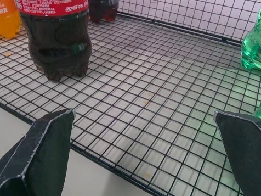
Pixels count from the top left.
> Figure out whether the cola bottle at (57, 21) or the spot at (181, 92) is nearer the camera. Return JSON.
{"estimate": "cola bottle at (57, 21)"}
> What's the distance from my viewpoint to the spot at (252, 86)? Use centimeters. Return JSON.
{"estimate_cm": 24.5}
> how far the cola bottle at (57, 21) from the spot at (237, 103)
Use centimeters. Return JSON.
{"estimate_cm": 19.1}
